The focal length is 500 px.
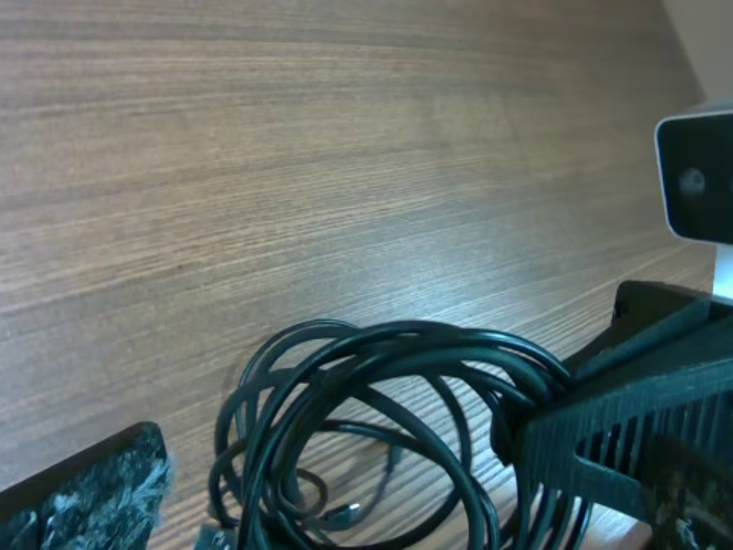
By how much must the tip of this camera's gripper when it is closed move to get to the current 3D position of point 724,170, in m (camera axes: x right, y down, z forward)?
(0.100, -0.066, 0.044)

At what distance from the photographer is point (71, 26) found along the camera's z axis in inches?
12.49

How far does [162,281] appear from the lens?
301mm

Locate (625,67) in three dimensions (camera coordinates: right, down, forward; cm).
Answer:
(34.7, -27.8, 63.2)

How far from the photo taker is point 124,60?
1.072 feet

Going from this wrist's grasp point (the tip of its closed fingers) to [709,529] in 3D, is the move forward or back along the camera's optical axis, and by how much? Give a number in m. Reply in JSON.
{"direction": "back", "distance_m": 0.024}

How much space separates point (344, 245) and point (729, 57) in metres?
0.726

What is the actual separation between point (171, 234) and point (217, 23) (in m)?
0.166

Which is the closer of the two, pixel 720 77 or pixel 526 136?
pixel 526 136

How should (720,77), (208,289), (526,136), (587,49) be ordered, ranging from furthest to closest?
1. (720,77)
2. (587,49)
3. (526,136)
4. (208,289)

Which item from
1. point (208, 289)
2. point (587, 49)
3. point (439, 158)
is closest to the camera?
point (208, 289)

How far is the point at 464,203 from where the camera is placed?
1.407ft

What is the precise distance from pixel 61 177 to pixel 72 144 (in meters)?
0.022

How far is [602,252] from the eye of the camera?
50.2 centimetres

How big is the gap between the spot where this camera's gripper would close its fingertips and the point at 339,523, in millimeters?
245

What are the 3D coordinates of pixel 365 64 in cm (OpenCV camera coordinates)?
(0.0, -17.7, 41.9)

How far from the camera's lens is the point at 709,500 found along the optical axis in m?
0.070

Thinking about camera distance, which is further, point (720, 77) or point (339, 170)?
point (720, 77)

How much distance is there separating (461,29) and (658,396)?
0.466 m

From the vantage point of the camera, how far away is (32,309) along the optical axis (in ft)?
0.885

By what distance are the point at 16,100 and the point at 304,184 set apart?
6.68 inches

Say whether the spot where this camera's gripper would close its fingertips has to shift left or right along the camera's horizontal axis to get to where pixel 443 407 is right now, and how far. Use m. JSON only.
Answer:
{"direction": "right", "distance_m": 0.050}

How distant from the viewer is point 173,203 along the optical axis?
316 millimetres

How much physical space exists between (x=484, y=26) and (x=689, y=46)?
462mm

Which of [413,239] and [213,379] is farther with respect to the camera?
[413,239]

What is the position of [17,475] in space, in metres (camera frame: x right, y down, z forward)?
(-0.165, 0.095, 0.249)

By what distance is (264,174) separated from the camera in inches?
13.77
